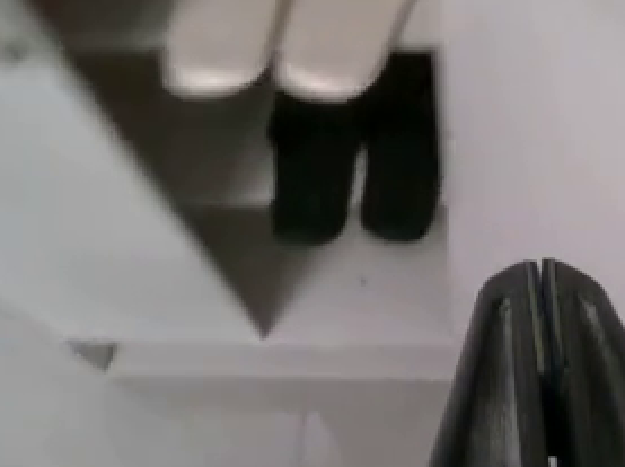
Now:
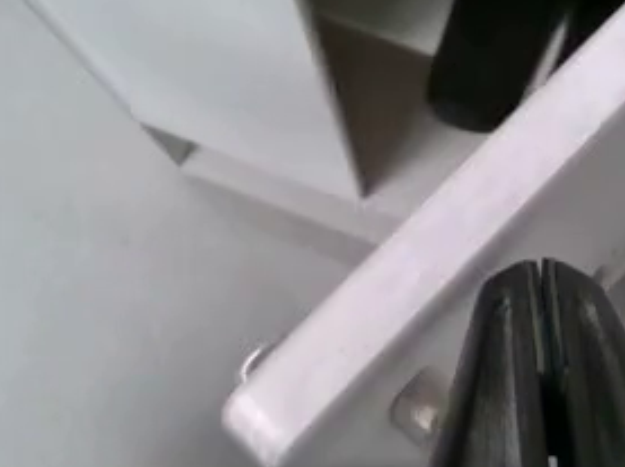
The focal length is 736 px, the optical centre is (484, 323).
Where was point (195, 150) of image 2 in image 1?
[116, 350]
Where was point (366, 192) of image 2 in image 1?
[266, 335]
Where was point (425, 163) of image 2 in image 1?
[305, 292]
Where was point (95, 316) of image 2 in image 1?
out of view
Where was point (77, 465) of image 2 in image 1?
out of view
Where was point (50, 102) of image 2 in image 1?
out of view
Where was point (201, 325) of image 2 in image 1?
out of view
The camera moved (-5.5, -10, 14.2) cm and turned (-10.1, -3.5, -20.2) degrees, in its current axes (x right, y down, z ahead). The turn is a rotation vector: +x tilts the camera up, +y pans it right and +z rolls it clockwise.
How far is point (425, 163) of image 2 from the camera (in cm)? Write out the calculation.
Match in image 1: (305, 292)
Lens distortion: small
Without the rotation = (305, 292) rotated by (10.1, 3.5, 20.2) degrees = (391, 110)
Disparity in y = 110 - 163 = -53 px
Pixels from centre = 110 - 323 = -213 px
Depth = (focal length * move down - pixels from centre * move ahead) / disparity = (736 * (-10) - (-213) * 14.2) / (-53) = (-7360 - (-3024.6)) / (-53) = -4335.4 / (-53) = 81.8 cm
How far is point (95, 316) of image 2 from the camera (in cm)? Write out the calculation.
Match in image 1: out of view, so can't triangulate
Depth by eye ≈ 93.2 cm
